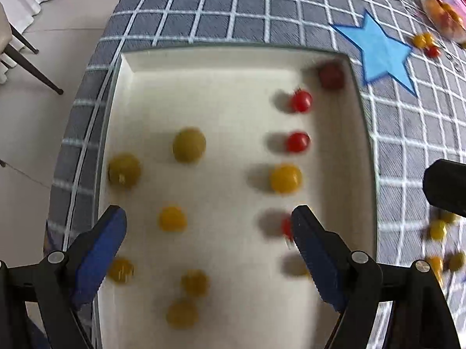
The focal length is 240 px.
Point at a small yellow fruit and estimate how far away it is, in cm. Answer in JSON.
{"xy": [172, 220], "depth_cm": 16.8}
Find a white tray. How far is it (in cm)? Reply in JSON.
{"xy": [265, 325], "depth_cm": 15.0}
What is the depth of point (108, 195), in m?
0.179
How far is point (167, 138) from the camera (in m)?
0.204
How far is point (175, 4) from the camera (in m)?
0.258
